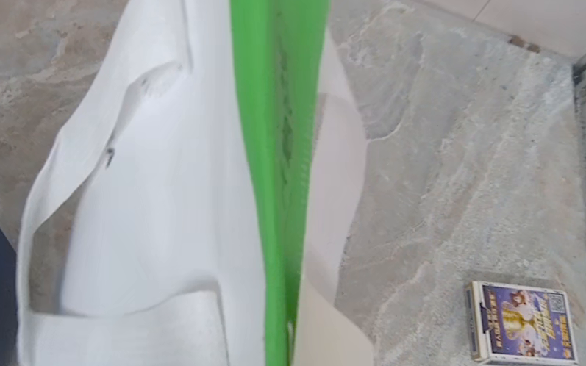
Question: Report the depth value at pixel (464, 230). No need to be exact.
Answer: 46 cm

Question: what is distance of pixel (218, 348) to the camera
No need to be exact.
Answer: 12 cm

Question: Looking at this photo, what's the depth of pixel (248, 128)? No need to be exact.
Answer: 10 cm

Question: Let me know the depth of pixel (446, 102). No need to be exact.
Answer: 52 cm

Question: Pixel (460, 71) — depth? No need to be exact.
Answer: 54 cm

